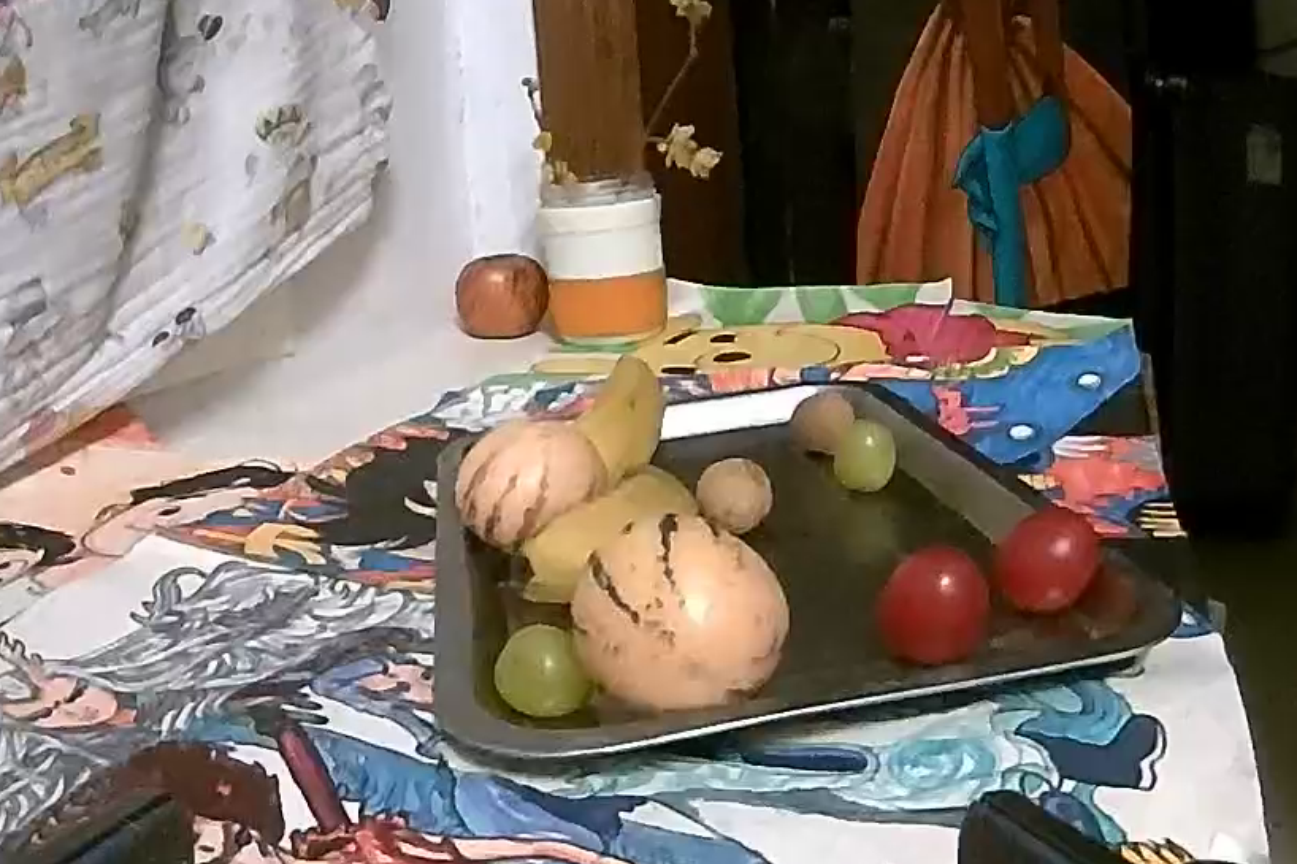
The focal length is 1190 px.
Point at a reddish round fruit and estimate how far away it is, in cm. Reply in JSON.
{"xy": [936, 607], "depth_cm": 30.2}
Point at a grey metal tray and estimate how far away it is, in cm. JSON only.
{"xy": [830, 542], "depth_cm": 40.7}
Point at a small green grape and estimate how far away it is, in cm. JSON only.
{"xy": [539, 679], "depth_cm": 30.4}
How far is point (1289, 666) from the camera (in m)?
1.521
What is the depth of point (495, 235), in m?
0.888
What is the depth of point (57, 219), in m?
0.501
